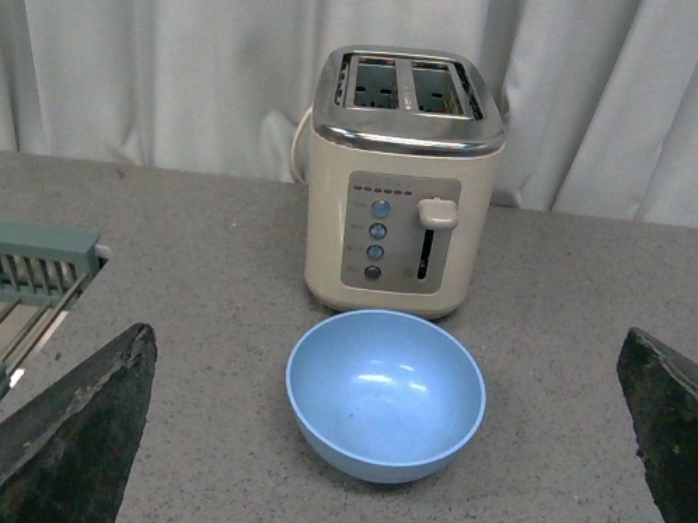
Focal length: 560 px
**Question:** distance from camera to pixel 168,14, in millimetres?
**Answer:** About 593 mm from the camera.

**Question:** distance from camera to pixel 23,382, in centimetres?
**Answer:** Somewhere near 42.2 cm.

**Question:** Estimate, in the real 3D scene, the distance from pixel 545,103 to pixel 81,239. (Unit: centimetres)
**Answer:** They're about 50.7 cm apart.

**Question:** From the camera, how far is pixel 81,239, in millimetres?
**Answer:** It's 566 mm away.

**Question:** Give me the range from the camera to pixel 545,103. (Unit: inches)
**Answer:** Looks like 23.5 in.

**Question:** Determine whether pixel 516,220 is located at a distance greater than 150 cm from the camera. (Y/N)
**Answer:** N

